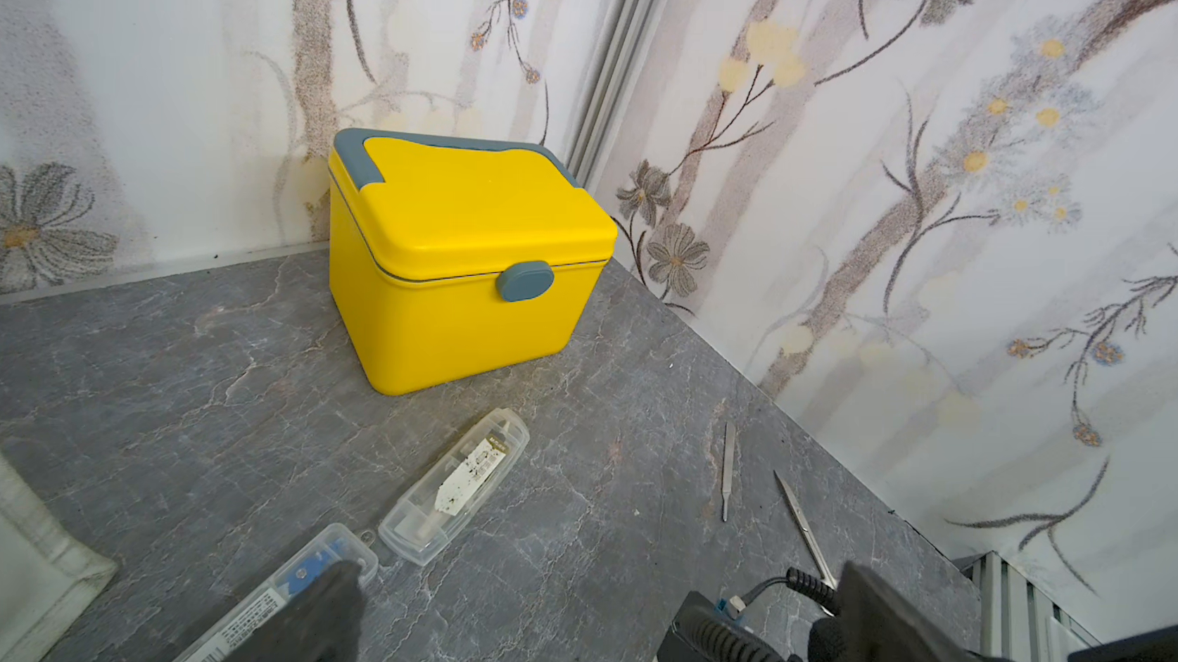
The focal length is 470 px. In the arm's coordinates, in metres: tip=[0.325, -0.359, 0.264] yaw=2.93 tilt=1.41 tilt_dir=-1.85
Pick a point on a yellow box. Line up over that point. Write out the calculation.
Yellow box: at (473, 243)
Going straight down, the gripper lands: below the image
Error right in the image ~ -0.057 m
Error up in the image ~ 0.247 m
Image right, in the arm's axes = (cos(yaw), sin(yaw)) = (cos(2.93), sin(2.93)) = (-0.978, 0.210)
Image up, in the arm's axes = (-sin(yaw), cos(yaw)) = (-0.210, -0.978)
Move = error right * image right + error up * image up = -0.057 * (-0.978, 0.210) + 0.247 * (-0.210, -0.978) = (0.004, -0.254) m
Goal = tip + move = (0.325, -0.359) + (0.004, -0.254) = (0.329, -0.613) m
Distance to move = sqrt(0.004**2 + (-0.254)**2) = 0.254 m
Already lined up (within 0.02 m)? 0.254 >= 0.02, so no
